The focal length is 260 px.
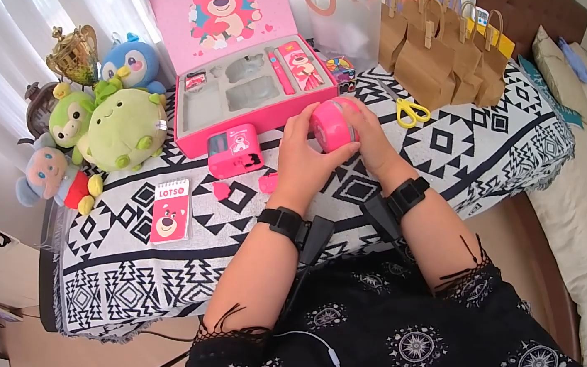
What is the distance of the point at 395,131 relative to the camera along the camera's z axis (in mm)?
456

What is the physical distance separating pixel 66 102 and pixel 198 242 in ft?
1.517

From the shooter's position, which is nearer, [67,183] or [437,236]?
[437,236]

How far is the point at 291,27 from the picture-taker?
549 millimetres

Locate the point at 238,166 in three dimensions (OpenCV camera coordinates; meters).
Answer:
(-0.096, -0.029, 0.439)

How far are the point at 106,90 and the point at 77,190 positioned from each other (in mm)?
250

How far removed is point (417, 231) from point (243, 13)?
587mm

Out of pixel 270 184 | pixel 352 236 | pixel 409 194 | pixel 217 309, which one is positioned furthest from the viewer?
pixel 270 184

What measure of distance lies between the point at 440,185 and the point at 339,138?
20.0cm

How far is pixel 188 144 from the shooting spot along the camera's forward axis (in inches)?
17.79

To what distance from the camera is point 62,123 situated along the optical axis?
392mm

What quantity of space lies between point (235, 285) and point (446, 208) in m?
0.308

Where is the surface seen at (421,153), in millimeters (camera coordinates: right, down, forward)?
(235, -56, 426)

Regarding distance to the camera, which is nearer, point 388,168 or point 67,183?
point 388,168

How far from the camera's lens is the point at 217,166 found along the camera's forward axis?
1.369ft

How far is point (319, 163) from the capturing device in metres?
0.352

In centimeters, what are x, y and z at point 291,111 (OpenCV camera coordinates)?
(-0.3, -12.9, 44.4)

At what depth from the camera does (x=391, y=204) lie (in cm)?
34.3

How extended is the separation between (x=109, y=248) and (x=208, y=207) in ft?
0.829

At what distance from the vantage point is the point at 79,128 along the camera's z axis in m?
0.425

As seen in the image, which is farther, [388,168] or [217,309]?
[388,168]

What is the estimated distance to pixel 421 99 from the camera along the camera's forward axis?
18.67 inches

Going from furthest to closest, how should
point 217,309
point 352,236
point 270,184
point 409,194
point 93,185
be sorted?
point 93,185 > point 270,184 > point 352,236 > point 409,194 > point 217,309
